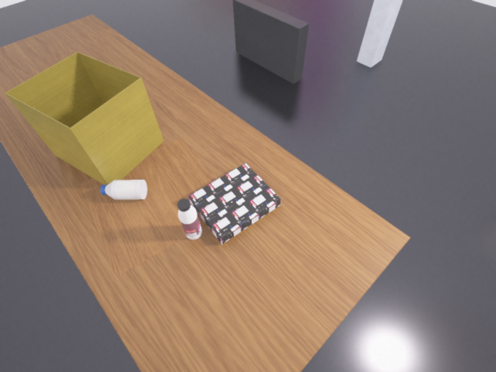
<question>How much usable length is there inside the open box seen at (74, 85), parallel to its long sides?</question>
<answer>27.6cm</answer>
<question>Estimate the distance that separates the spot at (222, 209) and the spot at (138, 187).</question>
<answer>25.2cm</answer>
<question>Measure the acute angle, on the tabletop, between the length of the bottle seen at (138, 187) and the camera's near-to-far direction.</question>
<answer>87 deg</answer>
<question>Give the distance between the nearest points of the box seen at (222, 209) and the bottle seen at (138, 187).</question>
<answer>13.8cm</answer>
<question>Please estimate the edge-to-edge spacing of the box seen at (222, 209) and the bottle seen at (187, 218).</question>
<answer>1.8cm</answer>
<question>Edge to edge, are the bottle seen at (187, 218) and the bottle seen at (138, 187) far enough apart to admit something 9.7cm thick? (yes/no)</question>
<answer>Yes</answer>
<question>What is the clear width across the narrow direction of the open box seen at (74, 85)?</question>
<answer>24.1cm</answer>
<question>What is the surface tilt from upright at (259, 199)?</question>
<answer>90 deg</answer>
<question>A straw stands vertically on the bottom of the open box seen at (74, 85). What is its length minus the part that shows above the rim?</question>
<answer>24.9cm</answer>
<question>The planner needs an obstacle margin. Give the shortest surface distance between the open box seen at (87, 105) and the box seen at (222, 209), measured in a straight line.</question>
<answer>24.3cm</answer>
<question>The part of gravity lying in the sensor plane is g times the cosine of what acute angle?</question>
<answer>53 deg</answer>
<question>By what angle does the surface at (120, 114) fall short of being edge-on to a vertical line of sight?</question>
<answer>0 deg</answer>
